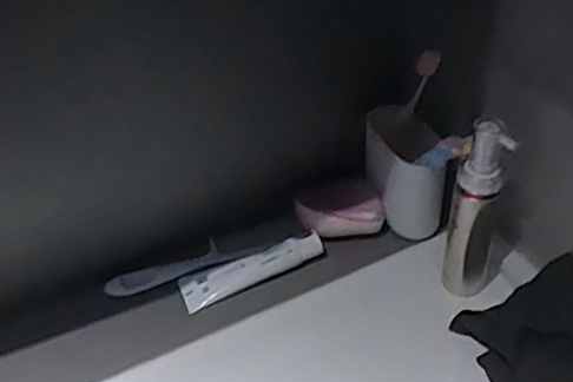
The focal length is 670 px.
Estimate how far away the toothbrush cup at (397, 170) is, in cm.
69.2
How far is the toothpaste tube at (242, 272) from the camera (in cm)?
64.8
